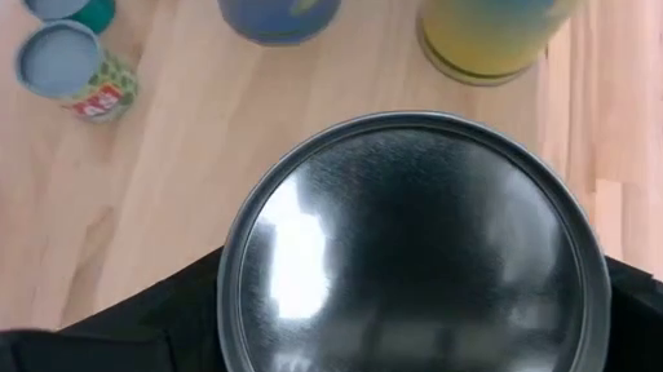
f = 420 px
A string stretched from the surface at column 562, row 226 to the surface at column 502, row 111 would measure 15.2 centimetres.
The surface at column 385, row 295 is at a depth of 7.3 centimetres.
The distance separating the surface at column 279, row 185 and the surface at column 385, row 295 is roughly 2.7 centimetres.
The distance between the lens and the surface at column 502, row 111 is 20.9 centimetres.
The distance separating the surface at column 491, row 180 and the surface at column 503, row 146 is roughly 0.7 centimetres.
